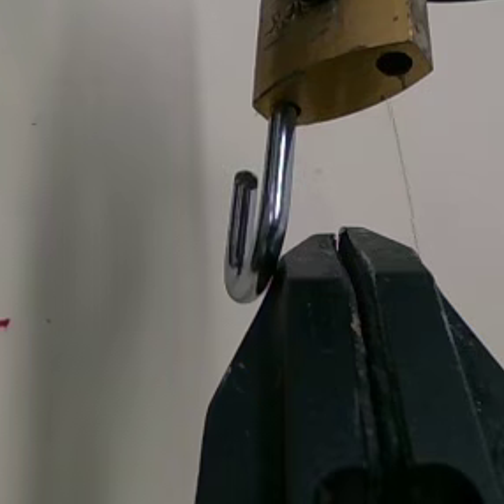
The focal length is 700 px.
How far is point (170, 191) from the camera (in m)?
0.294
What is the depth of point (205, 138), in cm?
32.1
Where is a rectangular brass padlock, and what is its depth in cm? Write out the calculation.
Pixel: (335, 57)
Edge pixels: (259, 30), (426, 10)
Span in the image = sqrt((426 - 259)^2 + (30 - 10)^2) = 168 px
Real span: about 2.7 cm
Depth = focal length * real span / span in the image = 700 * 2.7 / 168 = 11.3 cm
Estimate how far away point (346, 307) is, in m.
0.072
